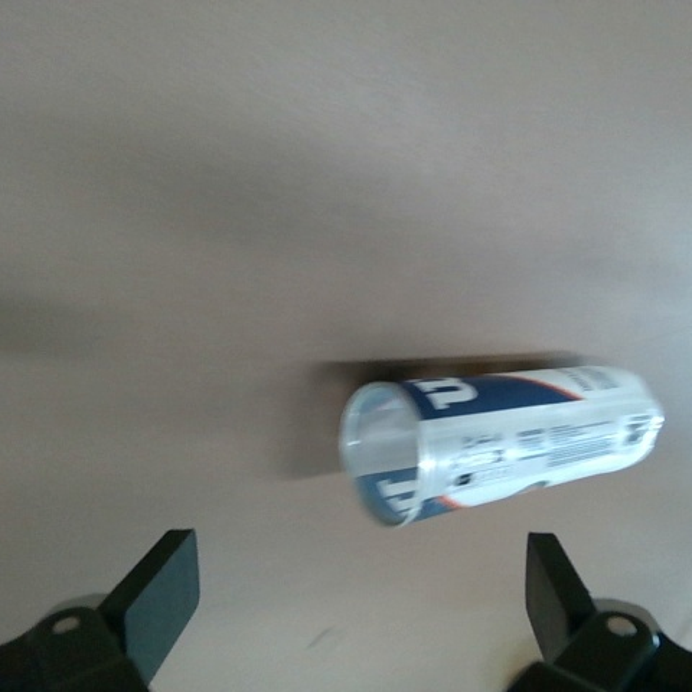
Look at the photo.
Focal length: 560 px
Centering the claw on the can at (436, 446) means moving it 2.9 cm to the right and 0.7 cm up.
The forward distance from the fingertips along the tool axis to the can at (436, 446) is 10.9 cm.
